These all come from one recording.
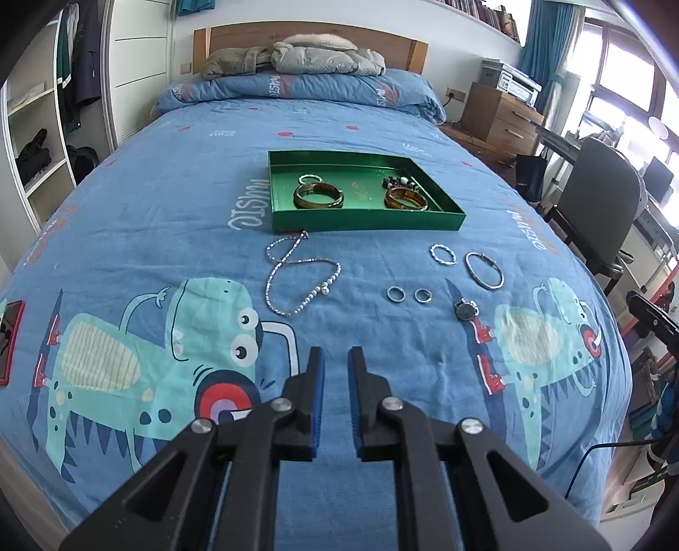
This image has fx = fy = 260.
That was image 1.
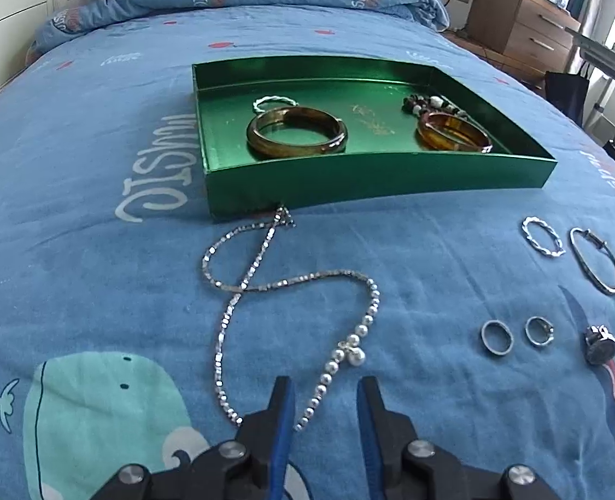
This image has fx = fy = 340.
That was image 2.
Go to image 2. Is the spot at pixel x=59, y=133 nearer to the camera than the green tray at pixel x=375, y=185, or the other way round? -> the green tray at pixel x=375, y=185
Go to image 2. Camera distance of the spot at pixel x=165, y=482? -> 2.5 inches
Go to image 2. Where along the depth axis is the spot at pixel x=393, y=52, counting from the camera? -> 21.5 inches
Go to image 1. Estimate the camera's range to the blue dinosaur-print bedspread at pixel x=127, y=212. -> 13.1 inches
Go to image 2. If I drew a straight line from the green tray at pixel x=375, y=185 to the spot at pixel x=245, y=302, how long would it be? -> 4.3 inches
